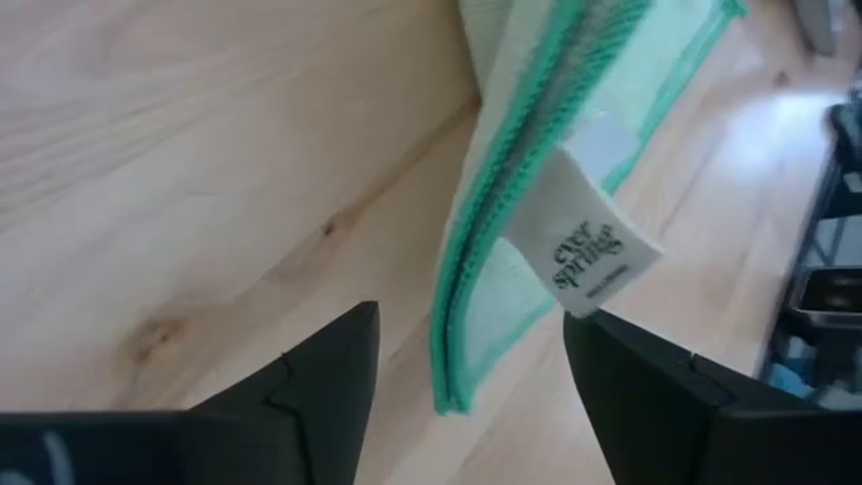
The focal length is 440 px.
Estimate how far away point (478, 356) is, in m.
0.158
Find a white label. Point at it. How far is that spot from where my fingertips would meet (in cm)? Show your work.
Where the fingertips would meet: pixel (474, 322), depth: about 11.0 cm
White label: pixel (590, 252), depth: about 8.3 cm
Forward = object depth - fingertip depth = 8.3 - 11.0 = -2.7 cm
Right of the fingertips: about 2.0 cm
Down from the fingertips: about -1.8 cm
Straight-line distance = sqrt(forward^2 + right^2 + down^2) = sqrt((-2.7)^2 + 2.0^2 + (-1.8)^2) = 3.8 cm
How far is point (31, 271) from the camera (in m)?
0.102
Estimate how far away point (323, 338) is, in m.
0.082
